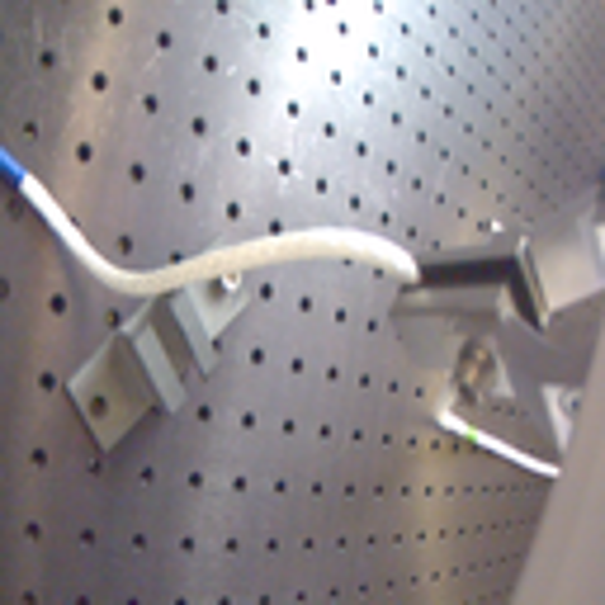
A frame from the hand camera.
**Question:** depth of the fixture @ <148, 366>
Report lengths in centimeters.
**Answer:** Around 18.6 cm.

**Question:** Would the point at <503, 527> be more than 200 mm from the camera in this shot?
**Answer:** Yes.

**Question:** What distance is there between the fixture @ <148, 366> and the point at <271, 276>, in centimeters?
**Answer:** Around 8.4 cm.

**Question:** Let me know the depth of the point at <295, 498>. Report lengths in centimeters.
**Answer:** Around 26.5 cm.

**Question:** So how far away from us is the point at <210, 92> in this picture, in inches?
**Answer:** Around 8.9 in.

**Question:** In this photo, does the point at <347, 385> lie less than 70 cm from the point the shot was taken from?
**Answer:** Yes.

